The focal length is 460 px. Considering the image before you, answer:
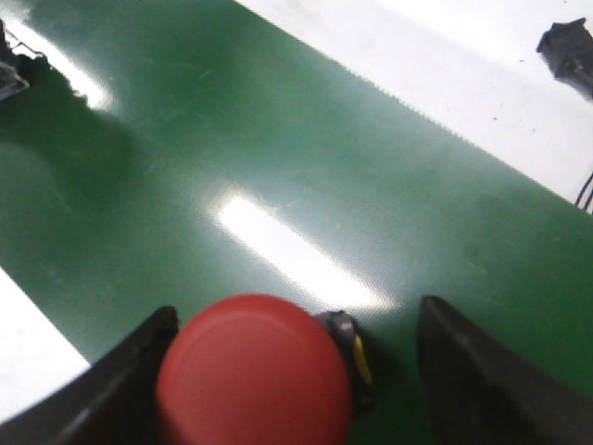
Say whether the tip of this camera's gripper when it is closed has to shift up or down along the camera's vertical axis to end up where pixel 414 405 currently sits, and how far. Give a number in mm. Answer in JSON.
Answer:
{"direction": "down", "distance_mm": 31}

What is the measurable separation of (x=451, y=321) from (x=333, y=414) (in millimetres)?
33

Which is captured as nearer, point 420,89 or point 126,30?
point 126,30

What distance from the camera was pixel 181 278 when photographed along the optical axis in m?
0.173

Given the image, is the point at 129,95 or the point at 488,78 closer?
the point at 129,95

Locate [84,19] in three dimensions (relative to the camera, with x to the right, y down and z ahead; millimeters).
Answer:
(-96, -88, 212)

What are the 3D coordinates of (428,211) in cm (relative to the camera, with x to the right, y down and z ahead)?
(4.8, 0.0, 16.2)

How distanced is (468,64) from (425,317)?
0.191 m

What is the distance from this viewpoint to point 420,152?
168 mm

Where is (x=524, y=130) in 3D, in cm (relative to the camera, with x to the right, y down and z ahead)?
(11.9, -4.2, 23.6)

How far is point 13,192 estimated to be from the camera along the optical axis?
0.640 ft

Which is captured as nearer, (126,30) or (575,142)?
(126,30)

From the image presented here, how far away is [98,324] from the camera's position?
0.569 ft

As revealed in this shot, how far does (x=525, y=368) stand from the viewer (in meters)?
0.080

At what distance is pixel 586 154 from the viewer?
22.7cm

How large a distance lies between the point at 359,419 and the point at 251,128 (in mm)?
113

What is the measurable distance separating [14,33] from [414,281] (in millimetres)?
214

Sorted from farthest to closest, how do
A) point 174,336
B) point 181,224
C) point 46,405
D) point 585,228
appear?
point 181,224 > point 585,228 > point 174,336 > point 46,405

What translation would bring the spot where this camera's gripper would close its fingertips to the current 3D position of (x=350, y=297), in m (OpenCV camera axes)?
(0.017, -0.002, 0.044)

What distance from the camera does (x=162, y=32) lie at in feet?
0.665

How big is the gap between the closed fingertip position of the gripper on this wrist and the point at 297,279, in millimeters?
49

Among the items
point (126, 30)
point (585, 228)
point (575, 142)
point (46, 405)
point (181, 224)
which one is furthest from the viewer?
point (575, 142)

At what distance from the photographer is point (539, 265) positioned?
0.151 meters

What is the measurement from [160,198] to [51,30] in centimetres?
10.4

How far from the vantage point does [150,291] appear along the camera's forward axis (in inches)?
6.83

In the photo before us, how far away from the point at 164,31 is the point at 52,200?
8.7cm

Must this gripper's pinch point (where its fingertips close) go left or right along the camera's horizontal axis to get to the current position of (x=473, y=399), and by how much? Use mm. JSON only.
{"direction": "right", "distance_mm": 29}
